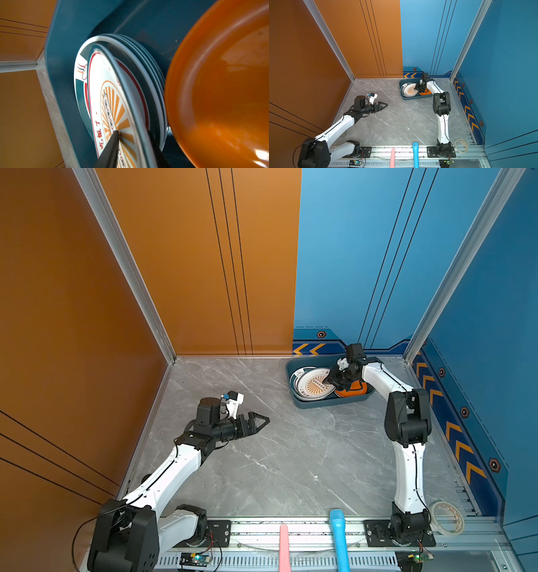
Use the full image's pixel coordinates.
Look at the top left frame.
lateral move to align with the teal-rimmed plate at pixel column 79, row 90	left by 99 mm
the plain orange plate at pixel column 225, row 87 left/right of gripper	right
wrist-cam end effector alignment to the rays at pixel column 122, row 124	left by 7 mm and up by 18 mm
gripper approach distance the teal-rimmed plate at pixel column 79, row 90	96 mm
